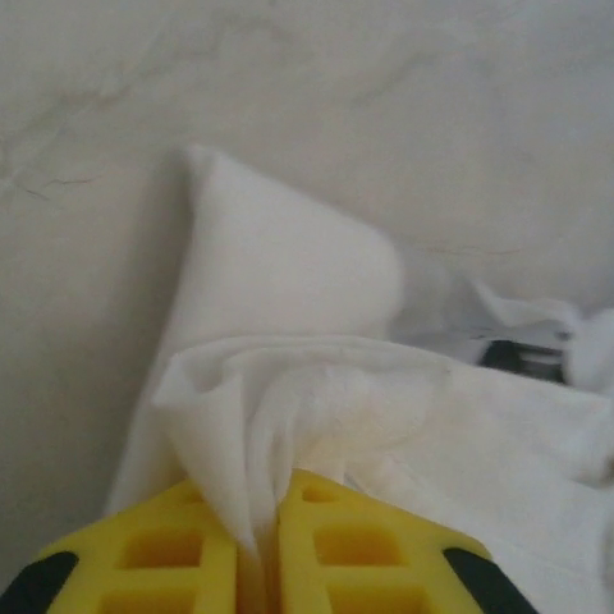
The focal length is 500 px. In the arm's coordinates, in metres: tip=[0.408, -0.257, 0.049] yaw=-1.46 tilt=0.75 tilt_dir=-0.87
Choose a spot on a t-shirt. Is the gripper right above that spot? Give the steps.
T-shirt: pixel (274, 422)
Going straight down, the gripper lands at: (199, 466)
Gap right in the image ≈ 0.000 m
Gap up in the image ≈ 0.016 m
Image right, in the arm's axes = (cos(yaw), sin(yaw)) = (cos(-1.46), sin(-1.46)) = (0.111, -0.994)
Image up, in the arm's axes = (-sin(yaw), cos(yaw)) = (0.994, 0.111)
Move = gap right × image right + gap up × image up = 0.000 × (0.111, -0.994) + 0.016 × (0.994, 0.111) = (0.016, 0.002) m
Target = tip + move = (0.408, -0.257) + (0.016, 0.002) = (0.424, -0.255) m
Length of the move = √(0.016² + 0.002²) = 0.016 m
Lined up (within 0.02 m)? 0.016 < 0.02, so yes
